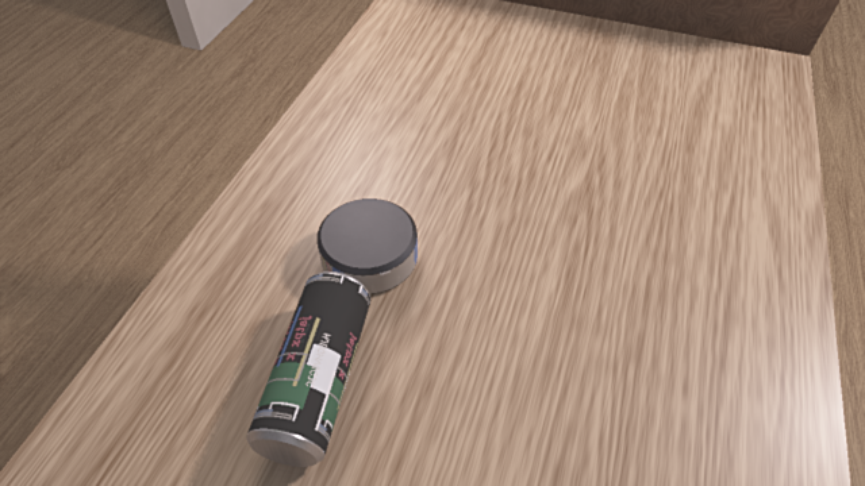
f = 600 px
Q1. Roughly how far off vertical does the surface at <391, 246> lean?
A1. 90 degrees.

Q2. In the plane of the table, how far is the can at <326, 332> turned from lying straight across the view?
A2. 80 degrees.

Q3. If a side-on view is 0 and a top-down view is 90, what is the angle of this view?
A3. 51 degrees.

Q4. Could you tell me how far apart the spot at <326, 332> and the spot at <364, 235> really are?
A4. 107 millimetres.

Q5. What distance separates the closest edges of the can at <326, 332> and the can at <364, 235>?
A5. 13 millimetres.

